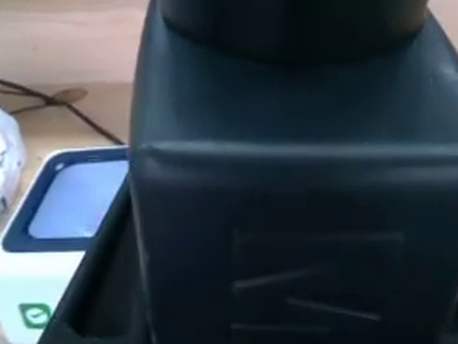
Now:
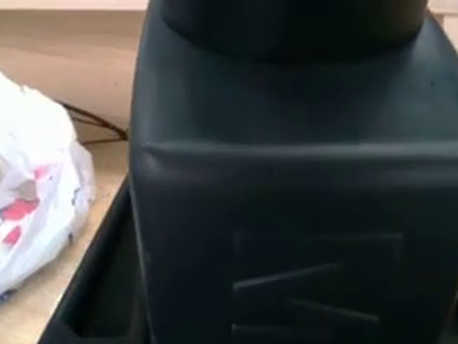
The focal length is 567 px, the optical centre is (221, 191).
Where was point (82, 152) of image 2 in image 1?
[5, 118]
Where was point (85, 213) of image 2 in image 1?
[16, 176]
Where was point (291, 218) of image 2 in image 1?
on the gripper
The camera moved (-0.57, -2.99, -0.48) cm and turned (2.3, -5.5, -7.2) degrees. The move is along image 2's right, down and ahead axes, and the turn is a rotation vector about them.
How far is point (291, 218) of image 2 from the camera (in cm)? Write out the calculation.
In image 1: it moves with the camera, so can't triangulate
Depth by eye ≈ 5.6 cm
